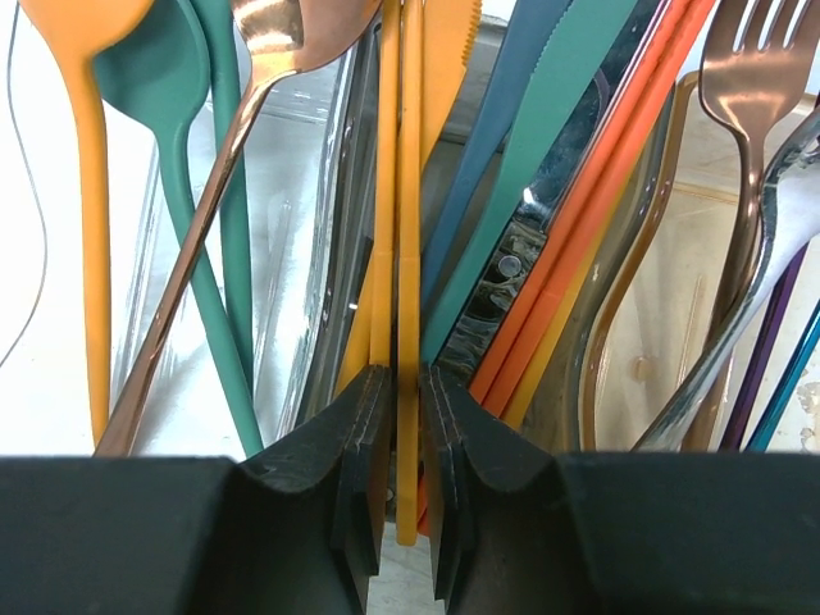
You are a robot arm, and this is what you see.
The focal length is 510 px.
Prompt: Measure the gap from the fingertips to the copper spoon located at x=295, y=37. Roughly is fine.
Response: Distance from the claw tips to the copper spoon located at x=295, y=37 is estimated at 9cm.

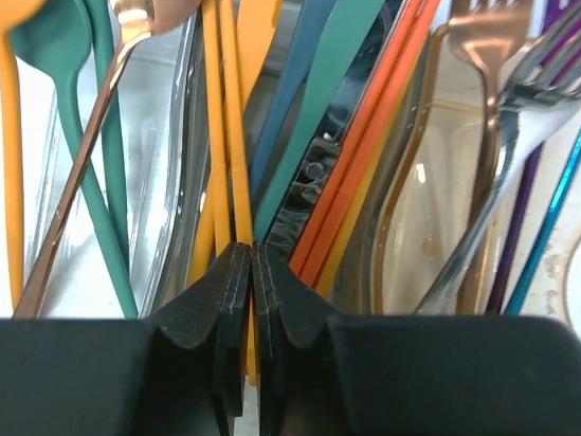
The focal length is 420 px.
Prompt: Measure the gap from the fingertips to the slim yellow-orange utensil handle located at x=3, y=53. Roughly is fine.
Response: Distance from the claw tips to the slim yellow-orange utensil handle located at x=3, y=53 is estimated at 10cm.

